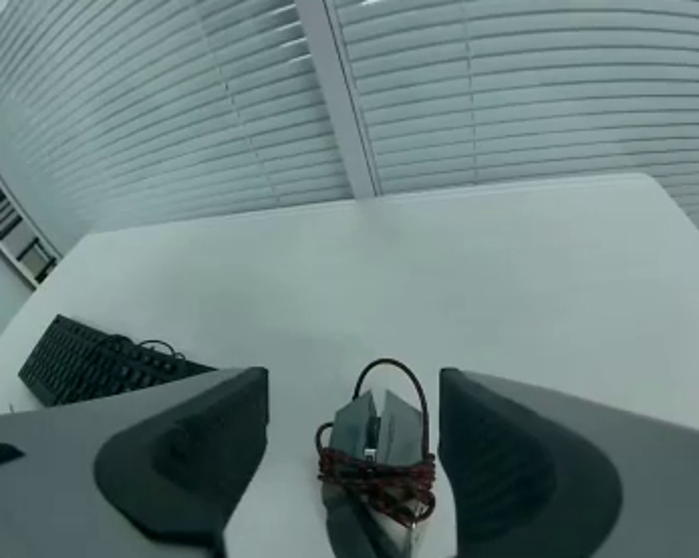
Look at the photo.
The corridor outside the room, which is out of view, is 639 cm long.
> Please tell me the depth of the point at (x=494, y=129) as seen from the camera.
Somewhere near 39.4 centimetres.
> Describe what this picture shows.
A gripper's two dark-padded fingers reach over a white table toward a grey object wrapped in a dark reddish cord, with a black keyboard to the left and closed window blinds behind.
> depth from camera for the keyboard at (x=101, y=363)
Roughly 31.9 centimetres from the viewpoint.
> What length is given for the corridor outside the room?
639 cm
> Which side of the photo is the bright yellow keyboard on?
The keyboard is on the left, but it's black rather than bright yellow.
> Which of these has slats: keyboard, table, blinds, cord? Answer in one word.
Blinds
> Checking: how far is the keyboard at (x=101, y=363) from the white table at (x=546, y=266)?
52.7 centimetres or so.
